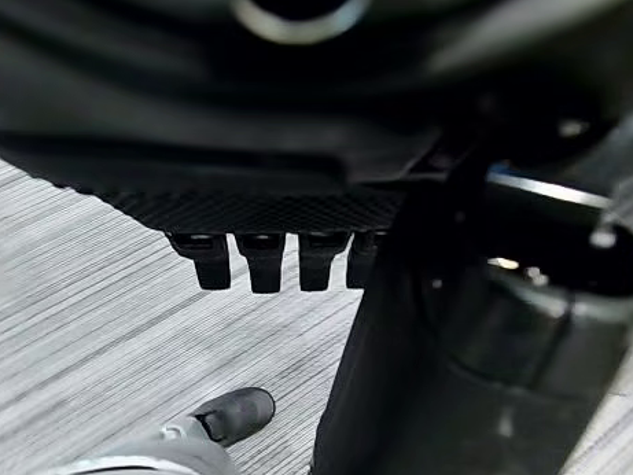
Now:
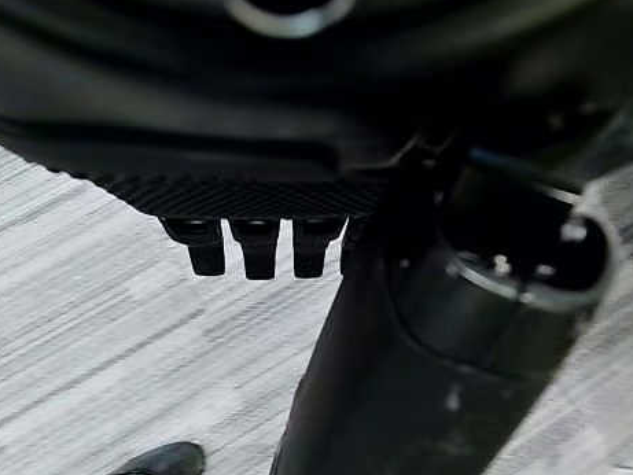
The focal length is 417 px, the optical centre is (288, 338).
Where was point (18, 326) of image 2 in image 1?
[68, 273]
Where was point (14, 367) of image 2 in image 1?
[68, 316]
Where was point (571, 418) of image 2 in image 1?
hidden
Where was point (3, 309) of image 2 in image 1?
[49, 255]
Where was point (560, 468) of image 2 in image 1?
hidden
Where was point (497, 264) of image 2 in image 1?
on the gripper
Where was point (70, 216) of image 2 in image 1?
hidden
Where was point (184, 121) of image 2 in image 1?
on the gripper
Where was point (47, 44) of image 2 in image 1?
on the gripper
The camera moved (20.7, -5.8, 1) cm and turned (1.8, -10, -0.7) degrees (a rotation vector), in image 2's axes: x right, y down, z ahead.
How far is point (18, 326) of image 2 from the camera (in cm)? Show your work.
Match in image 1: (68, 273)
Lens distortion: small
Without the rotation = (68, 273) rotated by (-1.8, 10, 0.7) degrees = (155, 288)
Parallax in x = 155 - 18 = 137 px
Pixels from centre = 155 - 288 = -133 px
Depth = (focal length * move right - pixels from centre * move ahead) / parallax = (417 * 20.7 - (-133) * 1) / 137 = (8631.9 - (-133)) / 137 = 8764.9 / 137 = 64.0 cm
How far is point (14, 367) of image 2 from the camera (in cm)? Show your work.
Match in image 1: (68, 316)
Lens distortion: small
Without the rotation = (68, 316) rotated by (-1.8, 10, 0.7) degrees = (154, 328)
Parallax in x = 154 - 14 = 140 px
Pixels from centre = 154 - 288 = -134 px
Depth = (focal length * move right - pixels from centre * move ahead) / parallax = (417 * 20.7 - (-134) * 1) / 140 = (8631.9 - (-134)) / 140 = 8765.9 / 140 = 62.6 cm
